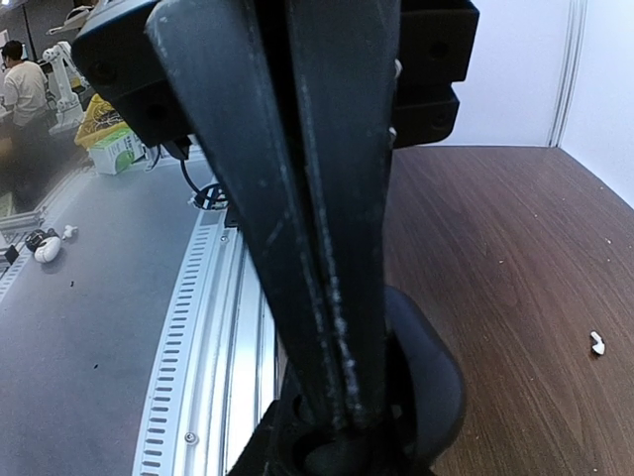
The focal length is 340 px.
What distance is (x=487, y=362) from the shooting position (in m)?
0.289

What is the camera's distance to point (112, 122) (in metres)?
0.757

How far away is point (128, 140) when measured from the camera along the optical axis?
664 millimetres

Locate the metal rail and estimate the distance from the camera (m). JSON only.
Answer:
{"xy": [209, 328], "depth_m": 0.337}

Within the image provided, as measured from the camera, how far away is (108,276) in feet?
1.327

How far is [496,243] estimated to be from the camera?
1.405 ft

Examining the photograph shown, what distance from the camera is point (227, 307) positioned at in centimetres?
35.8

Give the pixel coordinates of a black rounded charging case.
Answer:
[431, 381]

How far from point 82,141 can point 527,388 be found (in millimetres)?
1067

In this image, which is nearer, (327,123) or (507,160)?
(327,123)

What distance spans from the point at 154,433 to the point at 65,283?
0.293 meters

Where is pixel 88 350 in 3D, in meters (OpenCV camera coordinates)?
(-0.268, 0.132, 0.307)

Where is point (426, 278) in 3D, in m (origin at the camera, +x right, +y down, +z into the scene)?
(0.125, 0.050, 0.386)

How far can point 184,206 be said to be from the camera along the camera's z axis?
53.1 centimetres

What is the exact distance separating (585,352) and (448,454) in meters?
0.201

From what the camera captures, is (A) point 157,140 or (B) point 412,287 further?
(B) point 412,287

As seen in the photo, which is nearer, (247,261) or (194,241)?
(247,261)

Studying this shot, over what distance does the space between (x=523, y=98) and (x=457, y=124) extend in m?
0.201

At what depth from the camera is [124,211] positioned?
0.534 meters
